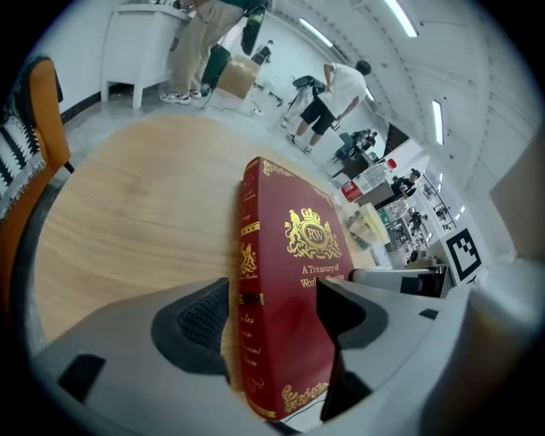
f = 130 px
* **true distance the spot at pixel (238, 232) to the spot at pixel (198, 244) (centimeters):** 5
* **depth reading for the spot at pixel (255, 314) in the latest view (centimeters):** 8
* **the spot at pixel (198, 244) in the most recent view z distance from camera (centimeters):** 11
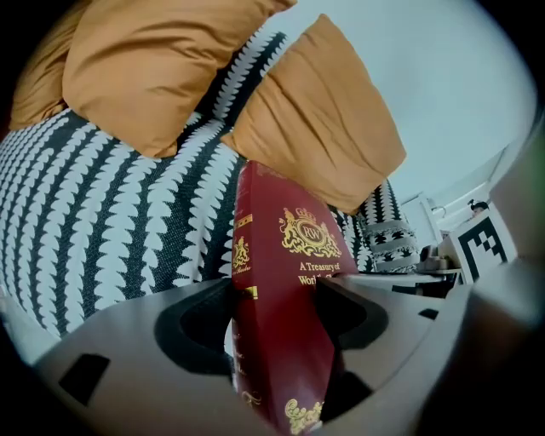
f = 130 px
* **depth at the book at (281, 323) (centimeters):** 7
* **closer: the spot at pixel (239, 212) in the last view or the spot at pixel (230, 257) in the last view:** spot at pixel (239, 212) in the last view
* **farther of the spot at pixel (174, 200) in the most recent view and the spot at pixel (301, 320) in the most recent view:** spot at pixel (174, 200) in the most recent view
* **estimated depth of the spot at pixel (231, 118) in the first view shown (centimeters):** 118
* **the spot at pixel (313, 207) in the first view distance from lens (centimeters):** 19
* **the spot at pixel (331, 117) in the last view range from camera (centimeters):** 20
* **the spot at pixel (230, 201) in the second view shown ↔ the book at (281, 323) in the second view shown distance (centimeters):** 17
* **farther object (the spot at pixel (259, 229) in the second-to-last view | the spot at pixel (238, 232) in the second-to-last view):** spot at pixel (238, 232) in the second-to-last view
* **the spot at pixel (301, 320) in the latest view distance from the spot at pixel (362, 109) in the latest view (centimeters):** 37
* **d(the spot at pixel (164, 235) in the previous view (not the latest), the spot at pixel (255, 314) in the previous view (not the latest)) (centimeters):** 11
